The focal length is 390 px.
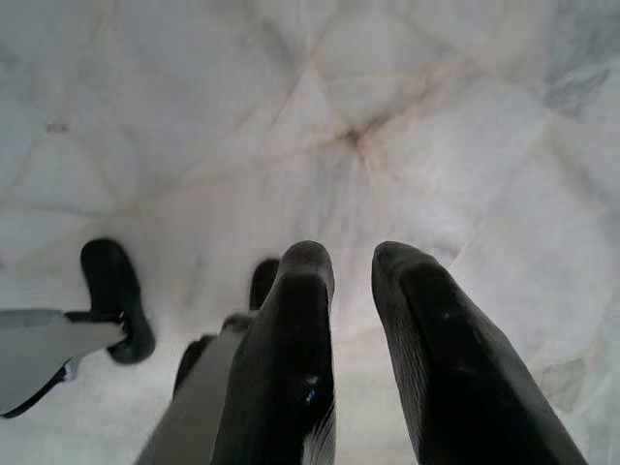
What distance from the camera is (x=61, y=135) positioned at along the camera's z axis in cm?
62.0

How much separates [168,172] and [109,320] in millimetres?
241

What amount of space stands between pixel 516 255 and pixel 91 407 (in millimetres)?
771

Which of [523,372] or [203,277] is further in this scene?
[203,277]

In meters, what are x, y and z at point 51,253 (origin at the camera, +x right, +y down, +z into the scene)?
(-0.414, 0.041, 0.621)

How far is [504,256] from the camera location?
0.700 meters

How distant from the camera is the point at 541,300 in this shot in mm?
712

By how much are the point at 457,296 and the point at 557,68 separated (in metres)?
0.819

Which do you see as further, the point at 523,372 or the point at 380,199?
the point at 380,199

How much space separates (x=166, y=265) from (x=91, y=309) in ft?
0.424

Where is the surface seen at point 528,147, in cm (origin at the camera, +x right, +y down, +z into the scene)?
(38.8, -14.3, 70.1)

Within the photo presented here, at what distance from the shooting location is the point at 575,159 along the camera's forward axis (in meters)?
0.713

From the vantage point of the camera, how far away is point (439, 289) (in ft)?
0.230

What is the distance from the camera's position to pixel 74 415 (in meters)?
0.636

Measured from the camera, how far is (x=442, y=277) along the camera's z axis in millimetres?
74

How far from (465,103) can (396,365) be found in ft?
2.292

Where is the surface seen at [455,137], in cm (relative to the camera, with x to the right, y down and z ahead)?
(25.1, -15.8, 68.3)

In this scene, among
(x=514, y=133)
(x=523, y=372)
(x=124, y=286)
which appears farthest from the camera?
(x=514, y=133)

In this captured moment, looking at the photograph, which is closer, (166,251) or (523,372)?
(523,372)

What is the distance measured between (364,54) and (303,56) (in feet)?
0.340

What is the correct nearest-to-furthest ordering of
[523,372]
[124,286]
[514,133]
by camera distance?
1. [523,372]
2. [124,286]
3. [514,133]

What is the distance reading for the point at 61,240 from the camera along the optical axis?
622 mm

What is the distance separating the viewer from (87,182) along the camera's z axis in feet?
2.049
